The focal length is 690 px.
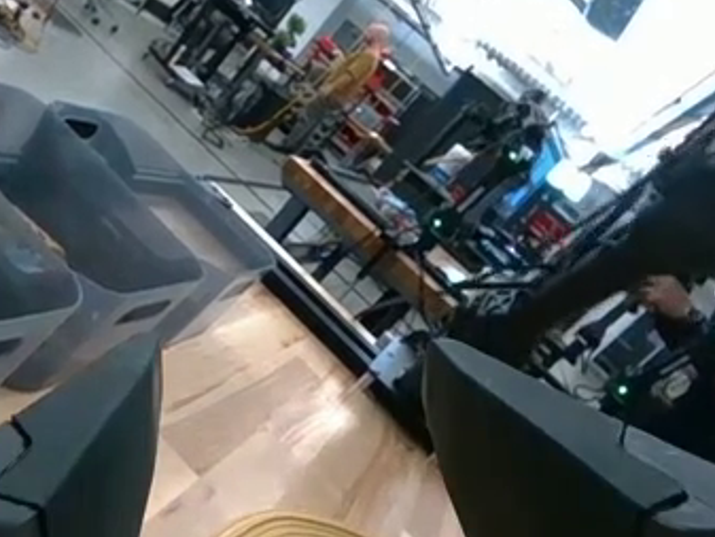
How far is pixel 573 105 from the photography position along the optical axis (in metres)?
4.55

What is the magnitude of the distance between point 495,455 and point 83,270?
1.426 feet

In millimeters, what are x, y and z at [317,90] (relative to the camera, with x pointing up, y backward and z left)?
(1061, -4086, 250)

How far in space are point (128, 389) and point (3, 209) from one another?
0.960 ft

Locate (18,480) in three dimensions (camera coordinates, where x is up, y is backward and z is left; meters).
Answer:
(-0.019, -0.058, 0.030)

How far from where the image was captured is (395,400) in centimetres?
76.5

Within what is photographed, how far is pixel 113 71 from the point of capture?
4.29 m

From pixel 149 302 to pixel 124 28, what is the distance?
14.185ft

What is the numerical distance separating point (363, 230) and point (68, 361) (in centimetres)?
74.4

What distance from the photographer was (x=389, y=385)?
2.503ft

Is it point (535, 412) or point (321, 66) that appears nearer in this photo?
point (535, 412)

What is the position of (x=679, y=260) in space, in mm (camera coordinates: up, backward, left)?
(7, -593, -253)

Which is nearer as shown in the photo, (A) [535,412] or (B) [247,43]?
(A) [535,412]

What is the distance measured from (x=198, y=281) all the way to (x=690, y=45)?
15.203ft

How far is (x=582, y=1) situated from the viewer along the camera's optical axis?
4386 mm

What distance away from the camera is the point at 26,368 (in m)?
0.35

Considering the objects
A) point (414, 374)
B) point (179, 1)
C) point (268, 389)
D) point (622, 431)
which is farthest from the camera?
point (179, 1)

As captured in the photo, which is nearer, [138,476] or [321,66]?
[138,476]

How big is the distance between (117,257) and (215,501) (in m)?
0.18

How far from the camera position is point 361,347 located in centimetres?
81.0

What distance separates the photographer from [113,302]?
33.9cm

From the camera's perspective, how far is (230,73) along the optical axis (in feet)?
13.57

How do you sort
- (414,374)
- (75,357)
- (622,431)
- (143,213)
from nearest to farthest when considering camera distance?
(622,431) → (75,357) → (143,213) → (414,374)
